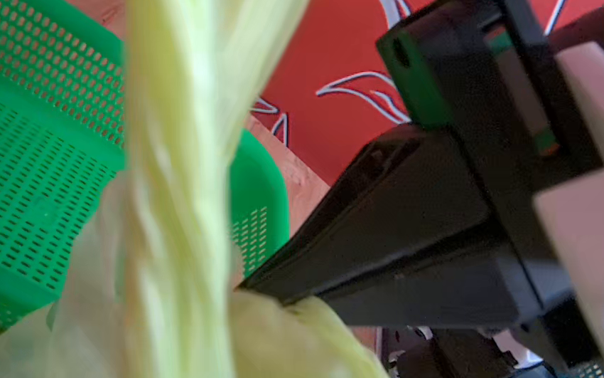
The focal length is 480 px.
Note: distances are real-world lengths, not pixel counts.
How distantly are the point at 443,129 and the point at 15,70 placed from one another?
1.343 feet

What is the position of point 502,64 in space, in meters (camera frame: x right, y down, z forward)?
(0.048, -0.029, 0.127)

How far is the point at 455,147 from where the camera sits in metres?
0.13

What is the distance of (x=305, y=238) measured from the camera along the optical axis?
14.3cm

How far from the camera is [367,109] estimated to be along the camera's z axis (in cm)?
75.4

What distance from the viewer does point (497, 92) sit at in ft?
0.42

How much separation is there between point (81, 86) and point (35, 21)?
0.07 m

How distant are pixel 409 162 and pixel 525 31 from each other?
0.04 meters

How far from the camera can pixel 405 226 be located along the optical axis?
5.30 inches

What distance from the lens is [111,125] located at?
0.44m

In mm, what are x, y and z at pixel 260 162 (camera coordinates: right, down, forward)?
(-43, -25, 465)

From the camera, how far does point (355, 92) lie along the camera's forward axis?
744mm

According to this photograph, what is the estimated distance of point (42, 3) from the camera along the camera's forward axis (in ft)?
1.23

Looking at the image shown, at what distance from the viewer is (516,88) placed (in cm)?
12.8

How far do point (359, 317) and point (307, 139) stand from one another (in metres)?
0.66

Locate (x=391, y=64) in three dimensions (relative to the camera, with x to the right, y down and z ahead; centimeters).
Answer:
(2.6, -3.6, 15.1)
